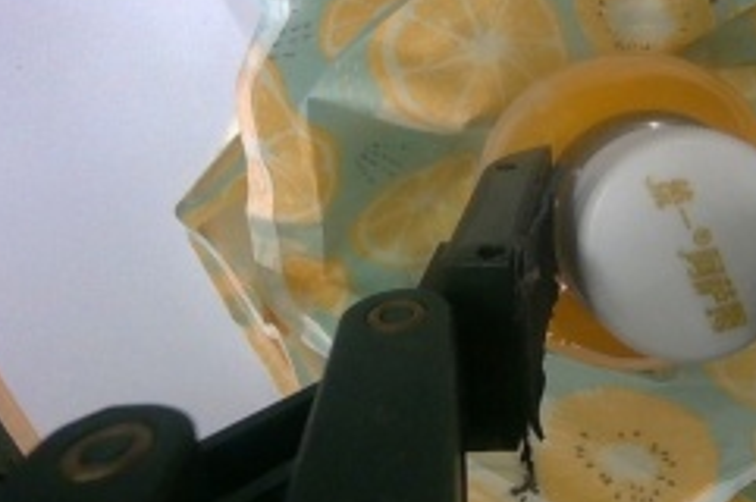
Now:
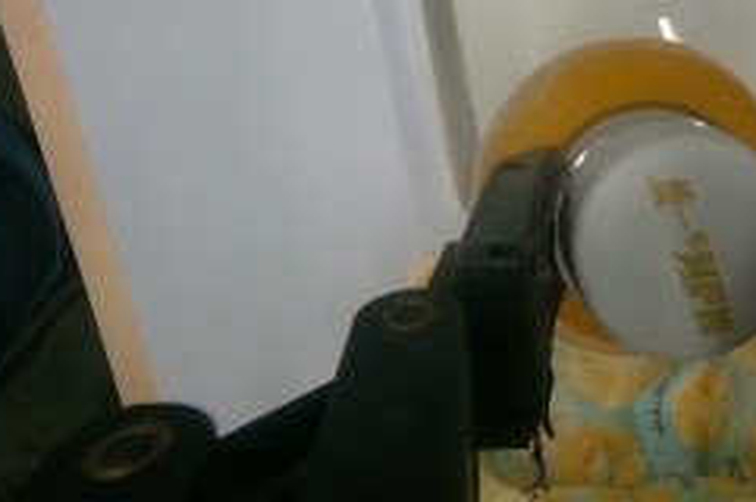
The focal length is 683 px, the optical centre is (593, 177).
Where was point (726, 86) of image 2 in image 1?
moved
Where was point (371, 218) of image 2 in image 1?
[175, 37]
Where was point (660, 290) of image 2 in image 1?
moved
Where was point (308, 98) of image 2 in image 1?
out of view
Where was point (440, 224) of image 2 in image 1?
[267, 23]
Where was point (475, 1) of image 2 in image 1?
out of view
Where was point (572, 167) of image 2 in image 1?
moved
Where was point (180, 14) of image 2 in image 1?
out of view
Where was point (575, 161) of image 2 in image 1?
moved
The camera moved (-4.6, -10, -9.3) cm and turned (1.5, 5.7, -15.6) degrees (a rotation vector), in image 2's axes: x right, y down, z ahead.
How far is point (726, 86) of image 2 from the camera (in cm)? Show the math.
Same point in image 1: it moved, so can't triangulate
Depth ≈ 13.7 cm
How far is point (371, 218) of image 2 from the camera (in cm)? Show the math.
Same point in image 1: (175, 37)
Lens distortion: small
Without the rotation = (175, 37) rotated by (-1.5, -5.7, 15.6) degrees = (135, -76)
Disparity in y = -76 - 218 = -294 px
Pixels from centre = -76 - 177 = -253 px
Depth = (focal length × move down - pixels from centre × move ahead) / disparity = (683 × (-10) - (-253) × (-9.3)) / (-294) = (-6830 - 2352.9) / (-294) = -9182.9 / (-294) = 31.2 cm
